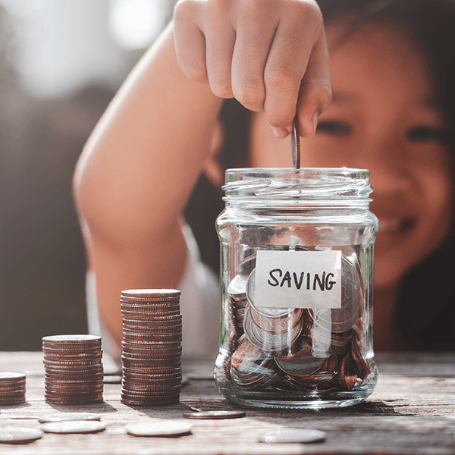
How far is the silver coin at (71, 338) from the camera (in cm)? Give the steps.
Endpoints: (42, 338), (101, 338)
Physical size ≈ 2.4 cm
Size in the image = 101 - 42 = 59 px
Focal length ≈ 1200 px
Distance = focal length * physical size / size in the image = 1200 * 2.4 / 59 = 48.8 cm
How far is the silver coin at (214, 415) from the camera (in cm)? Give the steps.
Endpoints: (183, 416), (245, 413)
Physical size ≈ 2.3 cm
Size in the image = sqrt((245 - 183)^2 + (416 - 413)^2) = 62 px
Distance = focal length * physical size / size in the image = 1200 * 2.3 / 62 = 44.5 cm
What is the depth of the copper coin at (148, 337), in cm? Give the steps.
Endpoints: (123, 337), (181, 337)
Physical size ≈ 2.3 cm
Size in the image = 181 - 123 = 58 px
Distance = focal length * physical size / size in the image = 1200 * 2.3 / 58 = 47.6 cm
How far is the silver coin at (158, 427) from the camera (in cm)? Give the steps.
Endpoints: (125, 428), (192, 428)
Physical size ≈ 2.3 cm
Size in the image = 192 - 125 = 67 px
Distance = focal length * physical size / size in the image = 1200 * 2.3 / 67 = 41.2 cm
